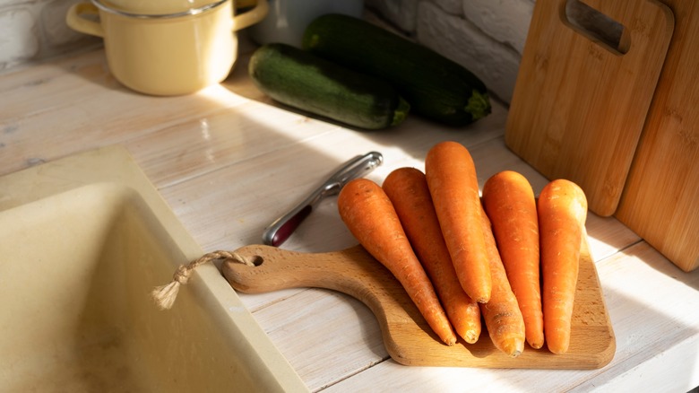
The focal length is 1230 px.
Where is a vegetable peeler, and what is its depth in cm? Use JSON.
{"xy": [319, 195], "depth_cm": 120.1}
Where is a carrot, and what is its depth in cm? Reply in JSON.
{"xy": [518, 244], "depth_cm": 108.0}
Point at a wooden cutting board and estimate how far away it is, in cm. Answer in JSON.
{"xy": [408, 318], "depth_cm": 105.1}
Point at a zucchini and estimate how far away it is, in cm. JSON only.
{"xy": [401, 67], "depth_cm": 132.2}
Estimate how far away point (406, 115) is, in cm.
130.5
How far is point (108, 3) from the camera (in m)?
1.294
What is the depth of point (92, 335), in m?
1.226
